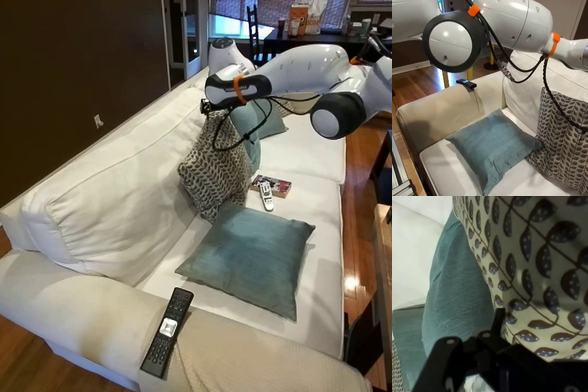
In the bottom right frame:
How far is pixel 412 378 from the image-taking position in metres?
0.888

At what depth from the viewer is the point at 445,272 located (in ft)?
1.281

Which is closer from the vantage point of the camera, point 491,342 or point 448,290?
point 491,342

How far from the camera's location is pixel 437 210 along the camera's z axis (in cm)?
52.4

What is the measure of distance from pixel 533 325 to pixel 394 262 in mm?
654

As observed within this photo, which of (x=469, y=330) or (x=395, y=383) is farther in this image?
(x=395, y=383)

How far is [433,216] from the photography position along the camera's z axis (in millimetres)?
542

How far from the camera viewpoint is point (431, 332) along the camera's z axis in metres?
0.383

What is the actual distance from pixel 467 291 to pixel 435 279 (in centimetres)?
15.1

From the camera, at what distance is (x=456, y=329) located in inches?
12.92

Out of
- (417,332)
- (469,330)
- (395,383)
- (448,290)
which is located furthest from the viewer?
(395,383)

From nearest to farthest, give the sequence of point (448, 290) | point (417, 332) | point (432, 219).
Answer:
point (448, 290) < point (432, 219) < point (417, 332)

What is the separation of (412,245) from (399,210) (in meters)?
0.103

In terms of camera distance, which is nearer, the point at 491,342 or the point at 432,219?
the point at 491,342

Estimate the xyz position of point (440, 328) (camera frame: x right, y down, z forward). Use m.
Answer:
(-0.084, 0.060, 0.359)

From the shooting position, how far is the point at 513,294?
14.6 cm

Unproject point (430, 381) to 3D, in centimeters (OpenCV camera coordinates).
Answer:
(-2.3, 3.6, 8.5)

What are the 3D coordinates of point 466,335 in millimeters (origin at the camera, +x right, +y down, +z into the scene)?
(-36, 63, 316)

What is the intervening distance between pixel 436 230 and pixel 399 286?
307 mm

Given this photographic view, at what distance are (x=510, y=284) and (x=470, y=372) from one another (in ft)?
0.213

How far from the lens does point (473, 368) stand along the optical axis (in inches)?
4.65

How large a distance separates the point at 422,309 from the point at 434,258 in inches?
12.82

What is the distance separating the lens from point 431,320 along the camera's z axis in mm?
387
